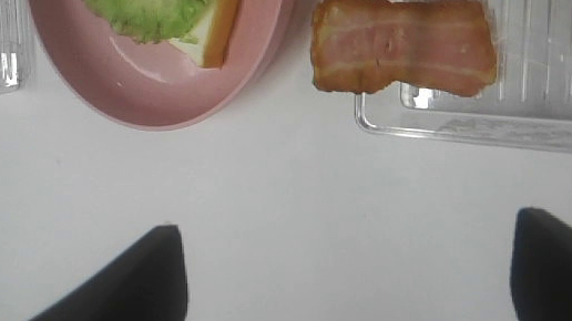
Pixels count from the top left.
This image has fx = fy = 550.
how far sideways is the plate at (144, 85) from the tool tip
Left by 12.5 cm
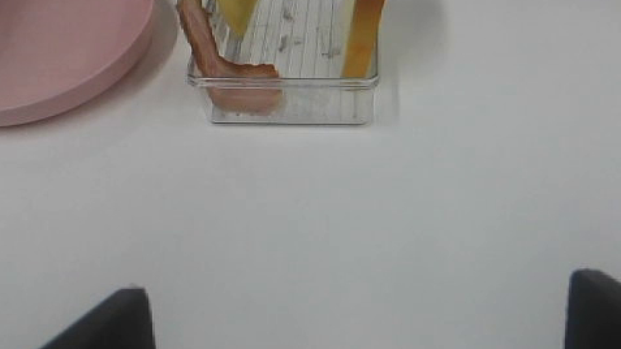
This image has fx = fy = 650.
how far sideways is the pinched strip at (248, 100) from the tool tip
Left by 6.6 cm
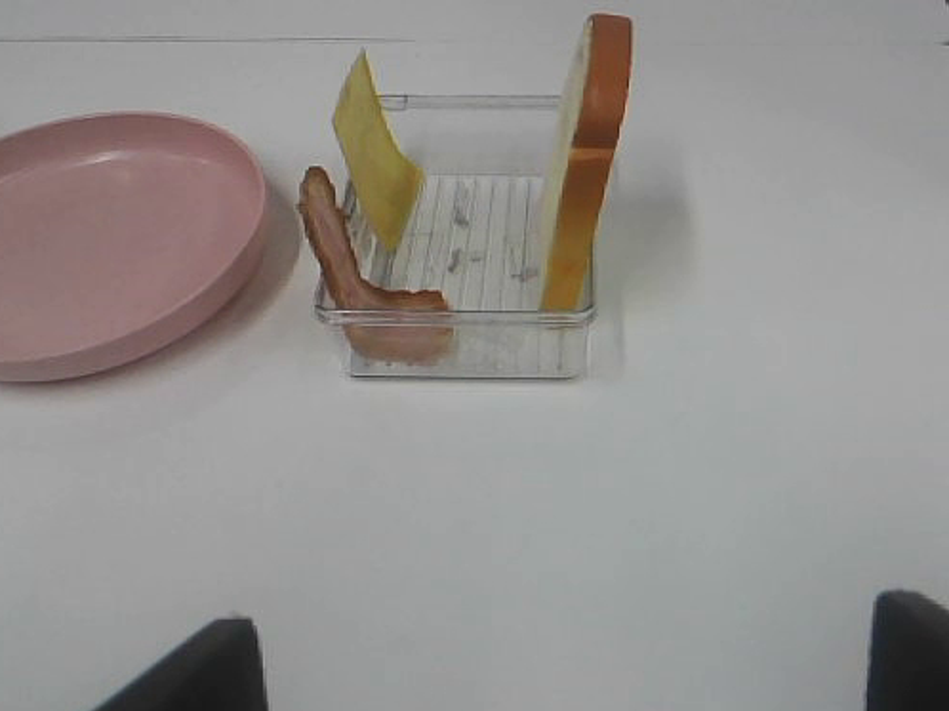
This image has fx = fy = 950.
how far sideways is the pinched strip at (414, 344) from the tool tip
Left by 6.0 cm
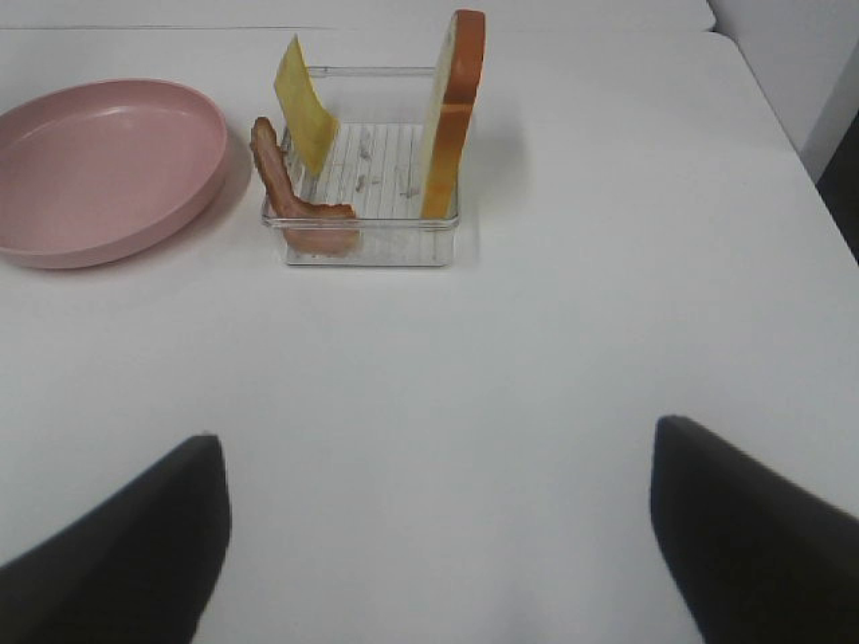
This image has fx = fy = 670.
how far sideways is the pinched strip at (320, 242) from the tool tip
Left by 6.9 cm
